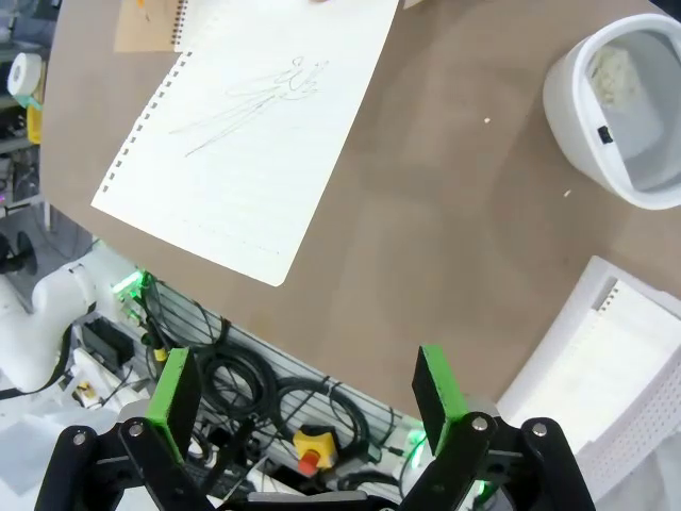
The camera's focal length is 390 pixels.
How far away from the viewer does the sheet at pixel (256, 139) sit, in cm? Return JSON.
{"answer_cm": 18.3}
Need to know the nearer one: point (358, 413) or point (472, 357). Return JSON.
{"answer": "point (472, 357)"}
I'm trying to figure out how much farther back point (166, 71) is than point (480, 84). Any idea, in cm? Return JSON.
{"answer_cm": 10.7}
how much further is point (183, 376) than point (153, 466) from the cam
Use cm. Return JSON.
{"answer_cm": 4.6}
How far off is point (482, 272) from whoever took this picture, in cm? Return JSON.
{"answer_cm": 40.3}
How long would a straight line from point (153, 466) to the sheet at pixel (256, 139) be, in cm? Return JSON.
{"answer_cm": 15.5}
